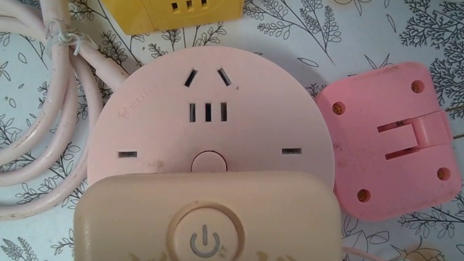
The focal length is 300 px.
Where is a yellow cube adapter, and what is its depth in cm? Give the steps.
Position in the image: (146, 10)
Endpoints: (110, 12), (241, 12)
Apparent size = 241 - 110 = 131 px
Physical size ≈ 6.0 cm
Distance from the camera = focal length · physical size / apparent size = 300 · 6.0 / 131 = 13.7 cm
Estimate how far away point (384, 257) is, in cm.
14.7
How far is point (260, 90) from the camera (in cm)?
12.2
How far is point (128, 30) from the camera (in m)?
0.145
